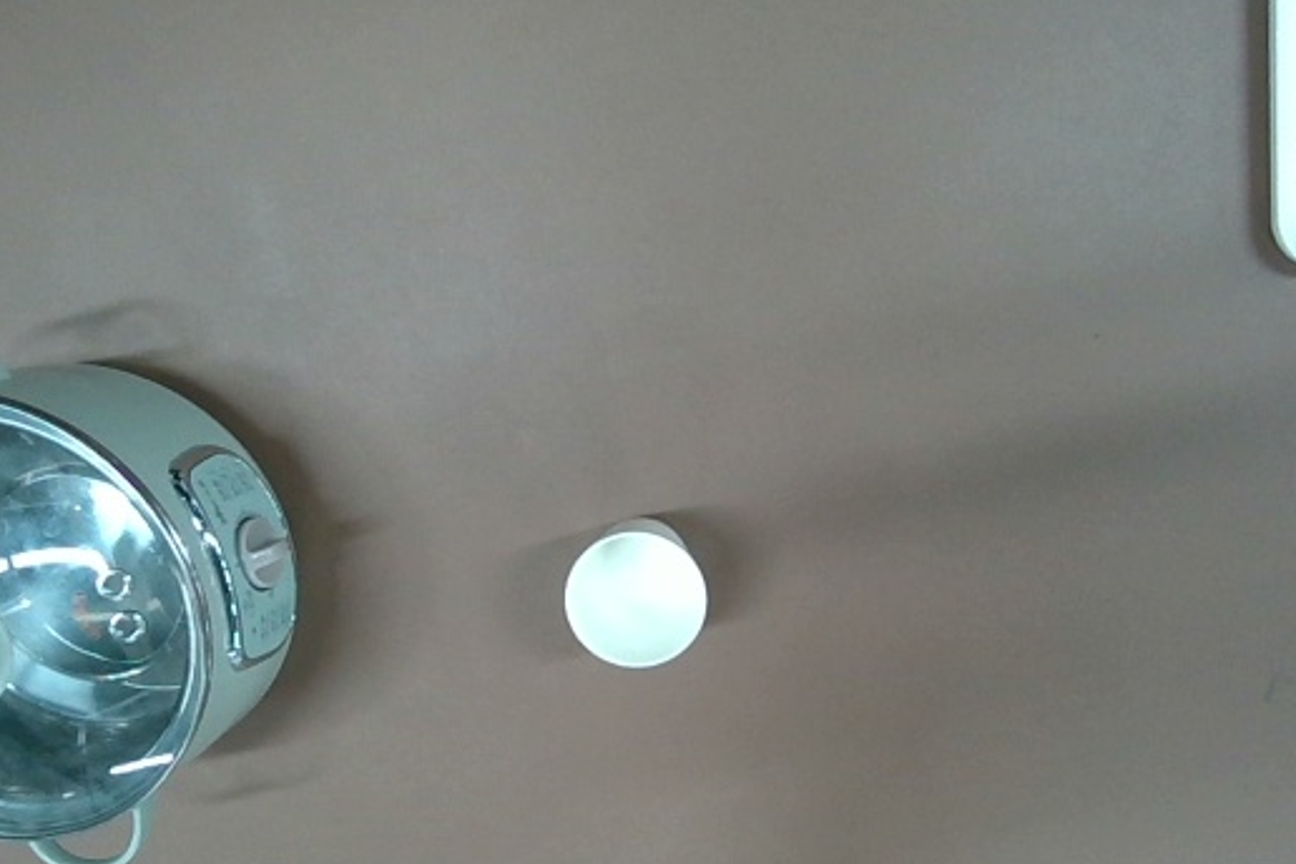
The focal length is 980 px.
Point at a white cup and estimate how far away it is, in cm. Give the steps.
Position in the image: (636, 588)
Edges: (587, 648), (687, 548)
Span in pixels = sqrt((687 - 587)^2 + (648 - 548)^2) = 141 px
Actual span: about 7.7 cm
Depth = focal length * actual span / span in pixels = 980 * 7.7 / 141 = 53.5 cm
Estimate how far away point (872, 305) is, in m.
0.57
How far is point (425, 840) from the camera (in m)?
0.67
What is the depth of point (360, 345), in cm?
58.4
